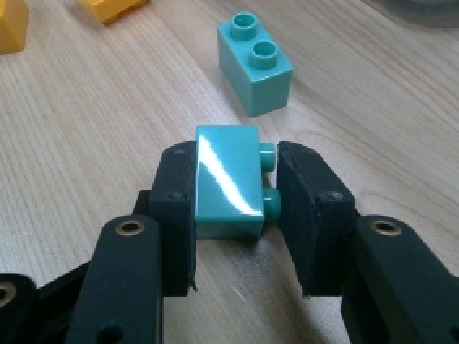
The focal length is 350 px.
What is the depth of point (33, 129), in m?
0.135
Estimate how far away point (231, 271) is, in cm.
10.1
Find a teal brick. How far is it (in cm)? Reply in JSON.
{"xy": [255, 65], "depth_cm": 11.7}
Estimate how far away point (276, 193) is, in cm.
9.2
